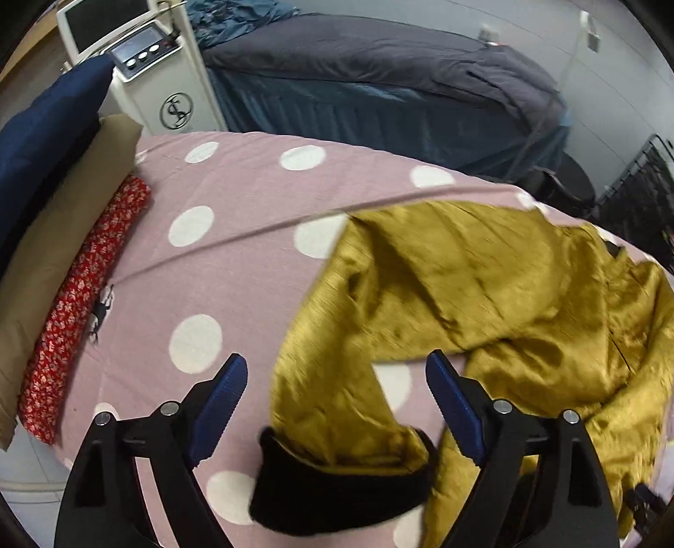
closest between the spot at <197, 77> and the pink dotted bed at <200, 259> = the pink dotted bed at <200, 259>
depth to the spot at <365, 142> = 89.8 cm
the spot at <153, 371> camera range = 24.4 cm
the spot at <314, 176>/the spot at <424, 419> farther from lens = the spot at <314, 176>
